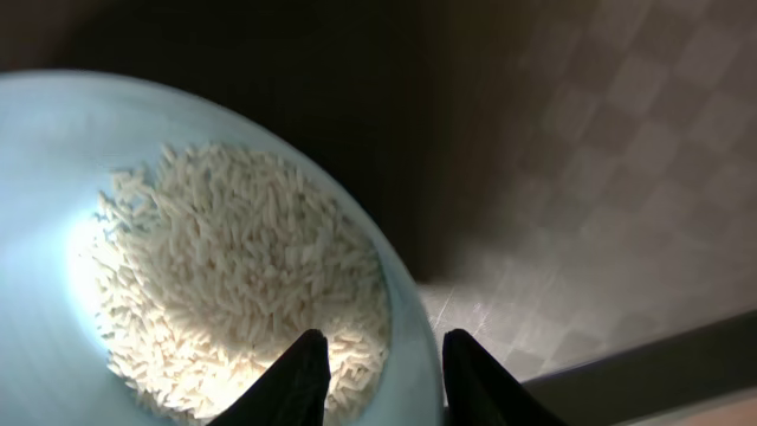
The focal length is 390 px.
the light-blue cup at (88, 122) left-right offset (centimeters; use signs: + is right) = -6.6
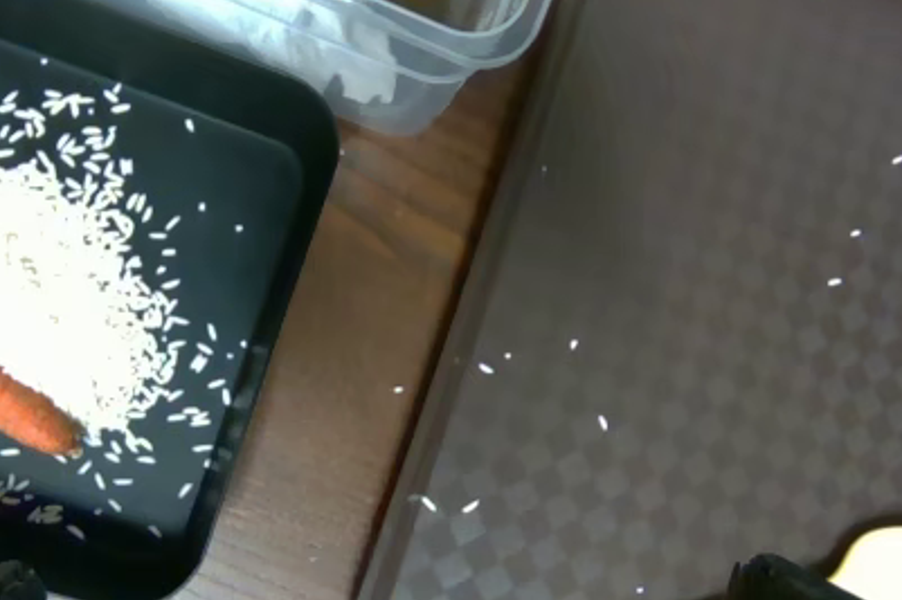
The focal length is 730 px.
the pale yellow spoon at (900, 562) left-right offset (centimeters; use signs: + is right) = 22.3
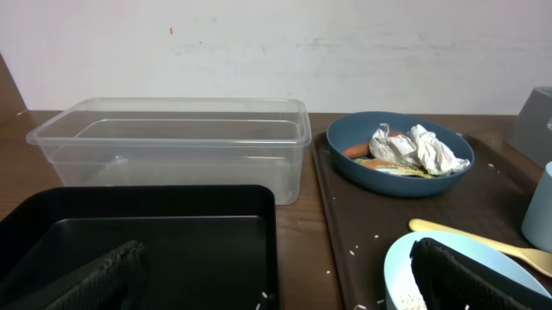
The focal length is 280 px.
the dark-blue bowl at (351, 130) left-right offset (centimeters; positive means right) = 12.5
